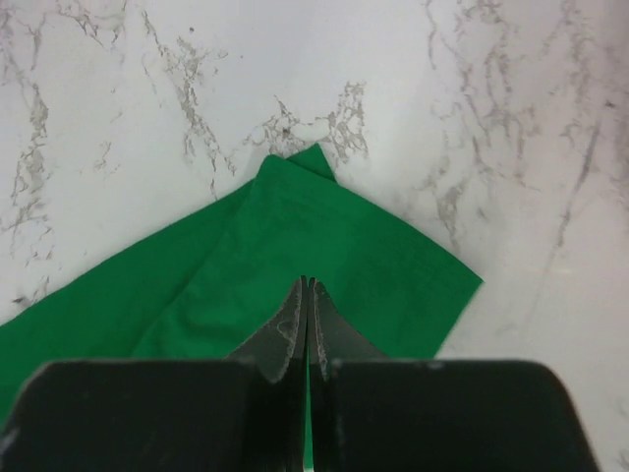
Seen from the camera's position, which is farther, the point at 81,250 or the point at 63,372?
the point at 81,250

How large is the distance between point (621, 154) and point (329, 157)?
7.27 inches

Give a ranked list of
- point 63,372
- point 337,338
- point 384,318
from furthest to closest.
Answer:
point 384,318
point 337,338
point 63,372

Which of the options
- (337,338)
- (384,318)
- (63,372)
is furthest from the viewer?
(384,318)

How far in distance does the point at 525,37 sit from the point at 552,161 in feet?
0.267

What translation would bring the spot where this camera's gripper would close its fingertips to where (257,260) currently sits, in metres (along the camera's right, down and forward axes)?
(-0.031, -0.007, 0.077)

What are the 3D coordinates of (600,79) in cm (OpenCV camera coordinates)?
(18.4, -10.1, 24.2)

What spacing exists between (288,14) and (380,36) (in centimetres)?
6.0

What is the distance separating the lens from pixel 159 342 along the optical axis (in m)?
0.211

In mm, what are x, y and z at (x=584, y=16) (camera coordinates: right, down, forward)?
(174, -141, 244)

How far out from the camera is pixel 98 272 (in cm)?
23.0

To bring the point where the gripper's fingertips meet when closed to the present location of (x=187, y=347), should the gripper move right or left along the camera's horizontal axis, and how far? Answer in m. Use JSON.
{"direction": "left", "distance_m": 0.067}

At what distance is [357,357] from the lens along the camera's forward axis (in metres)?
0.078

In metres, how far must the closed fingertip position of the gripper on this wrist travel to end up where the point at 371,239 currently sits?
0.087

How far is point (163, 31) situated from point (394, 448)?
0.905 ft

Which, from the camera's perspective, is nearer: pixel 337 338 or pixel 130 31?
pixel 337 338

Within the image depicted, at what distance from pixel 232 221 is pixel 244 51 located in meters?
0.108

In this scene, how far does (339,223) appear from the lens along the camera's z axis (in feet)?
0.743

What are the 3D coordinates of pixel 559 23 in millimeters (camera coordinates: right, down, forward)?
(158, -137, 244)

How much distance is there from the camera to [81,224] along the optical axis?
0.235 meters

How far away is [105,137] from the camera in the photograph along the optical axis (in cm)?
23.8

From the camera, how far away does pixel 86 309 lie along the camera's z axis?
0.228 metres

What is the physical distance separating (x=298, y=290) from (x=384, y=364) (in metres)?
0.101

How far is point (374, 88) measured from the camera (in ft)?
0.789

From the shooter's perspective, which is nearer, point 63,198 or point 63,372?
point 63,372

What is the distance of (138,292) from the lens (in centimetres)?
22.9

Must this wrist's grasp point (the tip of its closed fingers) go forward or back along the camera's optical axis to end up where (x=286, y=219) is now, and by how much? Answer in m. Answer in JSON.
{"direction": "forward", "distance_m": 0.078}
